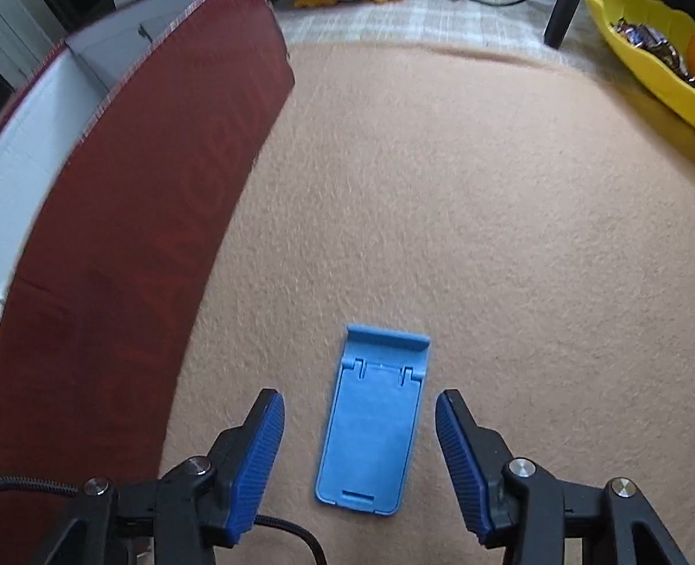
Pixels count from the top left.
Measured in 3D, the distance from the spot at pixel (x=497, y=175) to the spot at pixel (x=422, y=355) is 10.6 cm.
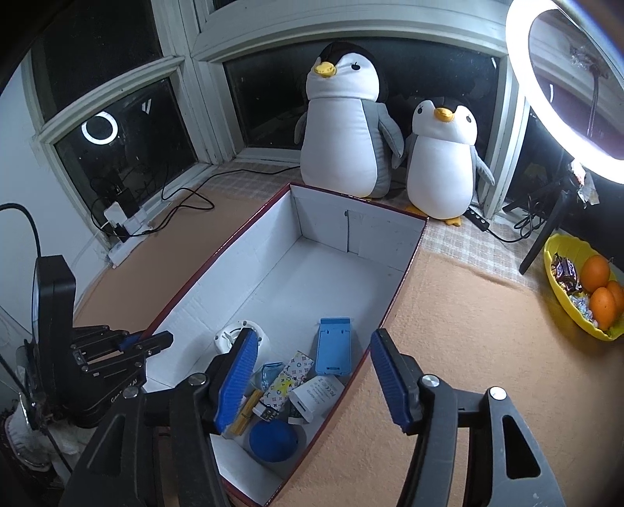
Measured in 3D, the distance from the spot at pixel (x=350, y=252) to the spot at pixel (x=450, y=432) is 31.8 cm.
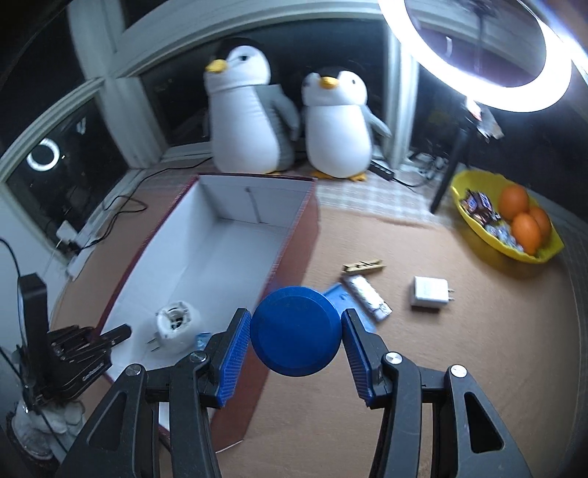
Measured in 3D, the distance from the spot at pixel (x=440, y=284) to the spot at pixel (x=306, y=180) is 21.6 cm.
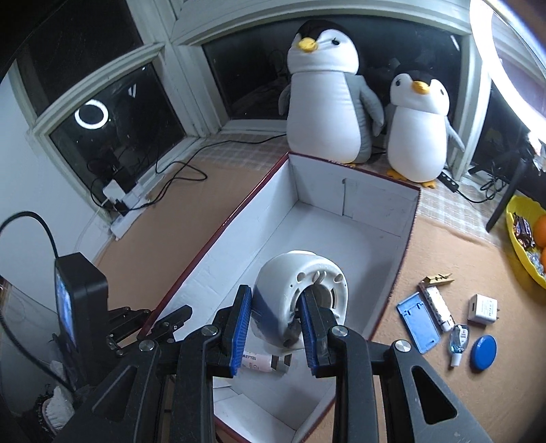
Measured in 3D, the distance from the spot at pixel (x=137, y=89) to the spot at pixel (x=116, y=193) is 31.6 cm.
